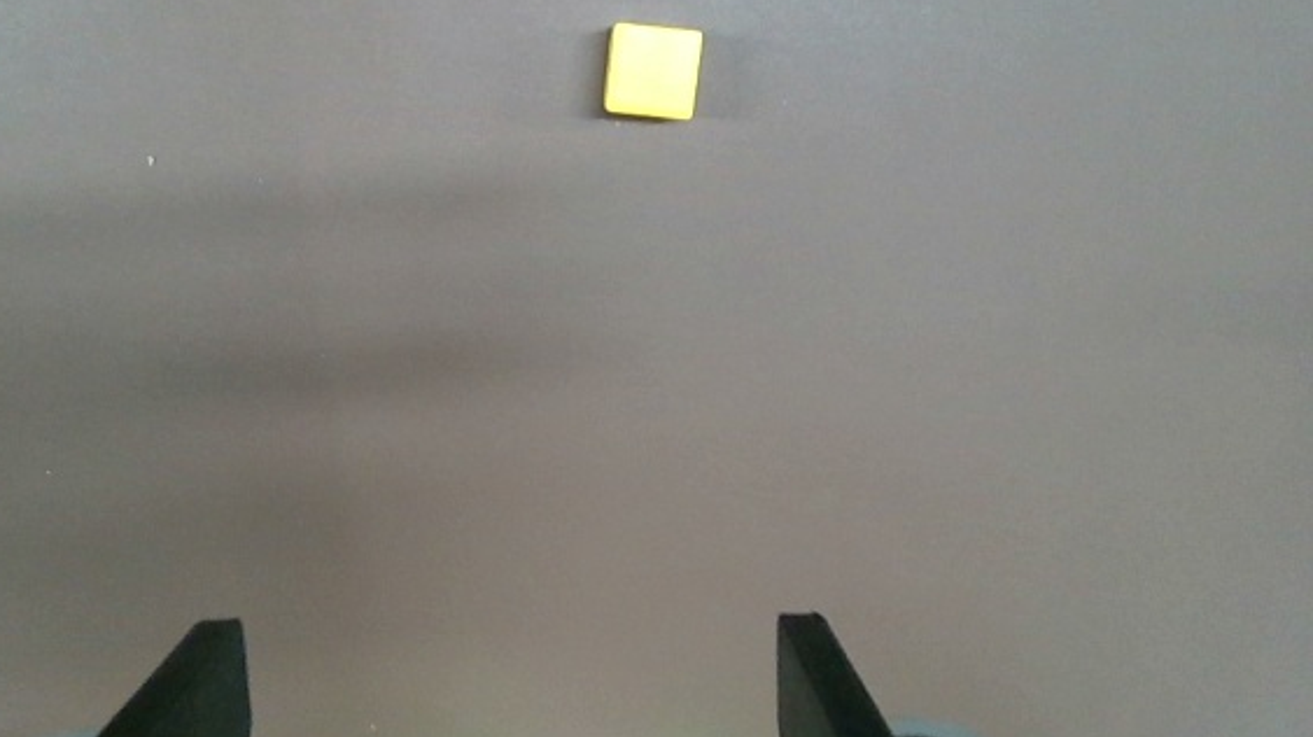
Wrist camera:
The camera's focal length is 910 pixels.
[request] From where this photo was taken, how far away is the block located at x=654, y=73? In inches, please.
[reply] 20.8
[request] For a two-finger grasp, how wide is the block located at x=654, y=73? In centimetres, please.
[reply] 5.7
